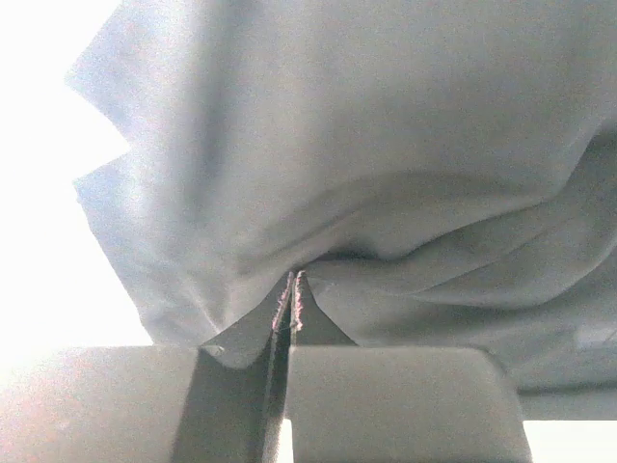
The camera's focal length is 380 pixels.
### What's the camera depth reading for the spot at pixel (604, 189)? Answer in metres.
0.140 metres.

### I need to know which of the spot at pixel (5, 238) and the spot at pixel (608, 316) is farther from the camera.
The spot at pixel (5, 238).

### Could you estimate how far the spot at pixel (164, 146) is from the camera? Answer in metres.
0.162 metres.

